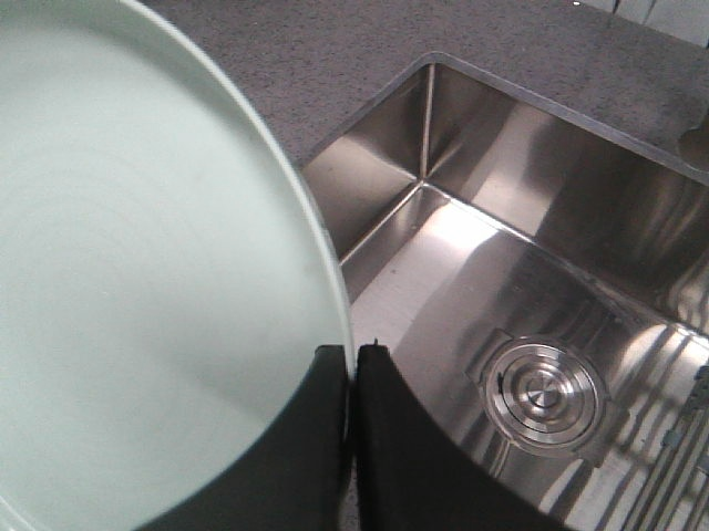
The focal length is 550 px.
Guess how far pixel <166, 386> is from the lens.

154 mm

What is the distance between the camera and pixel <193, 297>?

148 mm

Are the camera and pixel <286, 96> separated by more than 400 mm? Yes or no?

Yes

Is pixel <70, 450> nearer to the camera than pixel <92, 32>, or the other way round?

Pixel <92, 32>

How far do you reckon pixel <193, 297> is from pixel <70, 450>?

66 mm

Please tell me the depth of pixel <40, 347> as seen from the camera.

164 mm

